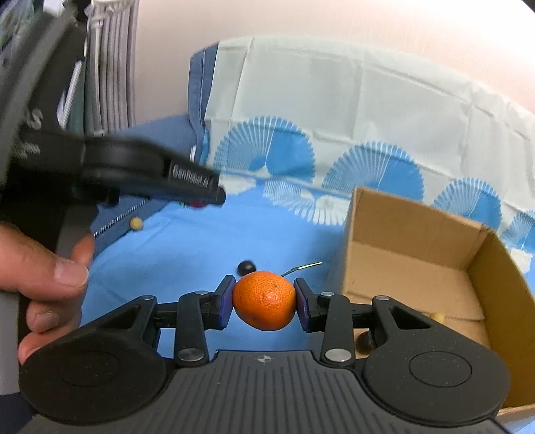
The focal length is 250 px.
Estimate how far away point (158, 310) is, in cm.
8.4
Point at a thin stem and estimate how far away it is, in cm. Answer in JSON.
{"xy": [311, 265], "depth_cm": 42.2}
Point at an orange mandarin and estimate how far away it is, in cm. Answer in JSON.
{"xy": [264, 300], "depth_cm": 10.7}
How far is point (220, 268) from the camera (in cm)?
39.5
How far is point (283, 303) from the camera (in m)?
0.108
